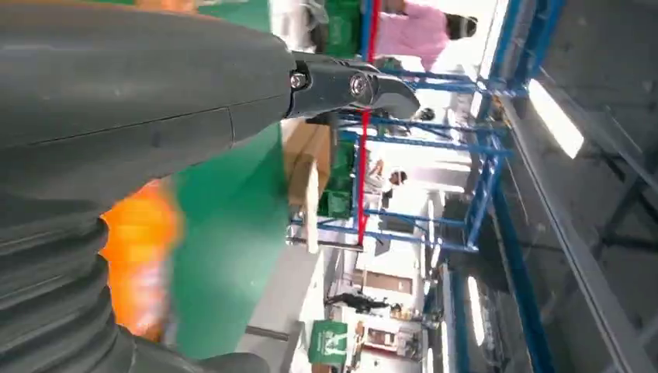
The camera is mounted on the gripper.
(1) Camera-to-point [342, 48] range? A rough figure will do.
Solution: I'd say 2.3 m.
